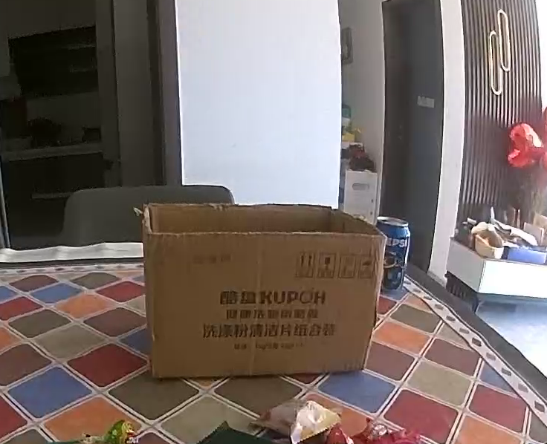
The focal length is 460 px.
**Question:** How far is the point at (65,99) from where the picture was taken?
[1] 16.08 m [2] 7.41 m [3] 3.42 m [4] 34.88 m
**Answer:** [3]

**Question:** Where along the depth axis is the point at (160,24), counting from the camera?
[1] 2.87 m [2] 5.47 m [3] 10.42 m [4] 1.51 m
**Answer:** [4]

**Question:** From where this photo was taken, how far away is the point at (114,77)?
[1] 2.54 m [2] 1.73 m [3] 1.17 m [4] 3.73 m
**Answer:** [2]

**Question:** Would you say the point at (406,123) lies more than 3 m from where the camera is?
[1] No [2] Yes
**Answer:** [2]

**Question:** Guess how far the point at (484,427) is from the lens.
[1] 0.59 m [2] 0.88 m [3] 0.40 m [4] 1.31 m
**Answer:** [3]

**Question:** which one is more distant the point at (381,202) or the point at (162,140)
[1] the point at (381,202) [2] the point at (162,140)
**Answer:** [1]

**Question:** How far off is the point at (381,202) from the point at (114,77)?
[1] 13.95 m [2] 4.71 m [3] 8.10 m [4] 2.74 m
**Answer:** [4]

**Question:** Please give distance of the point at (484,427) from the point at (160,24).
[1] 1.55 m [2] 2.92 m [3] 0.82 m [4] 0.43 m
**Answer:** [1]

